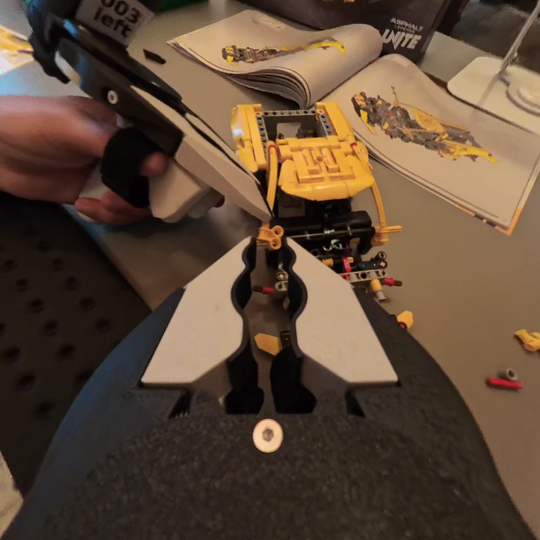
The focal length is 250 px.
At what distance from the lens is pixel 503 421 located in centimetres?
17.0

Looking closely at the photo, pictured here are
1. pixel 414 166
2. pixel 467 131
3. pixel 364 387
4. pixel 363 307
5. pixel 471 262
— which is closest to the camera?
pixel 364 387

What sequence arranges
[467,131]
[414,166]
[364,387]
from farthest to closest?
[467,131], [414,166], [364,387]

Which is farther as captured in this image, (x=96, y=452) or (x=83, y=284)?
(x=83, y=284)

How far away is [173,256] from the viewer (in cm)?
21.3

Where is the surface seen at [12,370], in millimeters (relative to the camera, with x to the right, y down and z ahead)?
(-153, 59, 149)

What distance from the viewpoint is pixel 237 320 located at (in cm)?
8.1

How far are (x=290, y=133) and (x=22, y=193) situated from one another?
0.756 feet

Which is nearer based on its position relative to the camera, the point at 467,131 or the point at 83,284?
the point at 83,284

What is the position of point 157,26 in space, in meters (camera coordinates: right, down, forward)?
(-0.183, -0.398, 0.395)

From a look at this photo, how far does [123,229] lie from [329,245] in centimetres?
18.1

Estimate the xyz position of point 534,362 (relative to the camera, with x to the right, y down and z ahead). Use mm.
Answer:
(204, 71, 189)

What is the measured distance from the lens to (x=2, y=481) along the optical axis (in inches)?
5.49

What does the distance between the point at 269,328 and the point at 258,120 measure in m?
0.190

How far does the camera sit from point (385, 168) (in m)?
0.278

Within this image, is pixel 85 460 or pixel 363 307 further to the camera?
pixel 363 307

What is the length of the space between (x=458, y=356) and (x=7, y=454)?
28.9 cm

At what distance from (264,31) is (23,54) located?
0.351m

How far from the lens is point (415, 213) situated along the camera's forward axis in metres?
0.251

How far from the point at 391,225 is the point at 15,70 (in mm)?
503

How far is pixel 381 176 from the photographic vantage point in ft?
0.892

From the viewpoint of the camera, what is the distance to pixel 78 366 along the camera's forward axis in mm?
152

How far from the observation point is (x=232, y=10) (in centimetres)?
43.9
